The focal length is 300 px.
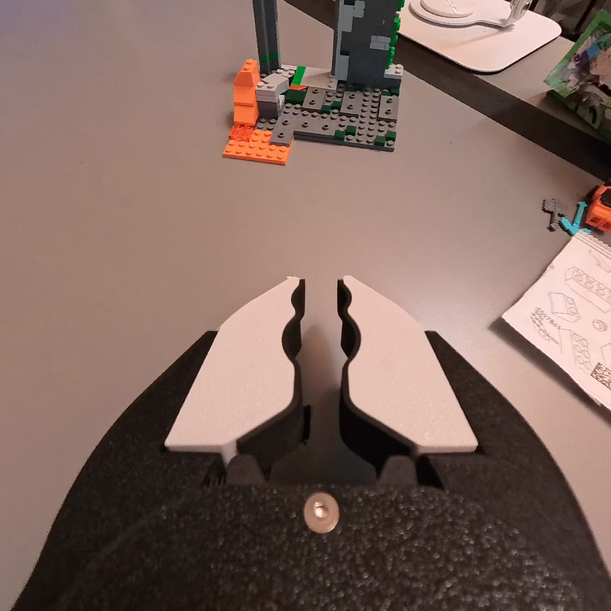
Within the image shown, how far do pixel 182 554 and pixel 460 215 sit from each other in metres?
0.23

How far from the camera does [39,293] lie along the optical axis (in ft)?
0.60

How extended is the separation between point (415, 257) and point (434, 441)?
14.6 cm

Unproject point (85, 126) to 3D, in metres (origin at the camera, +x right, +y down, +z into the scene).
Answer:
(-0.176, -0.145, 0.251)

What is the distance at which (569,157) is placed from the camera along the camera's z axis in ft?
0.75

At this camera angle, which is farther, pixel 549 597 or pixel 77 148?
pixel 77 148

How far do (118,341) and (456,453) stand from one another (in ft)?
0.56

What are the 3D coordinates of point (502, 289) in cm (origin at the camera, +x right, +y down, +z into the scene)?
(12.1, -1.0, 17.7)

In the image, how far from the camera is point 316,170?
22.6cm

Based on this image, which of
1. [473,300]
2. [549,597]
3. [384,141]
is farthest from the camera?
[384,141]

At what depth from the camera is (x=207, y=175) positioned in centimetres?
22.4

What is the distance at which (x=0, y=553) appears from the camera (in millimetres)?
129

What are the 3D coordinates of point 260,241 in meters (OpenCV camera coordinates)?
(-0.028, -0.042, 0.196)

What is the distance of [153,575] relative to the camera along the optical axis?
45mm

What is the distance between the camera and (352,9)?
223mm

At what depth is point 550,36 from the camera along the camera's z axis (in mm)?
311

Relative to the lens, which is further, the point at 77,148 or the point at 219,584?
the point at 77,148

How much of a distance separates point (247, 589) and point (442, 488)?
36mm

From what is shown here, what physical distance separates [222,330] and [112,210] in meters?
0.17

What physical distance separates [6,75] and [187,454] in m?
0.41

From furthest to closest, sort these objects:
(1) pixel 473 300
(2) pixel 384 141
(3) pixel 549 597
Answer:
(2) pixel 384 141 > (1) pixel 473 300 > (3) pixel 549 597

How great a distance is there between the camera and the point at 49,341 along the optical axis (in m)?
0.17
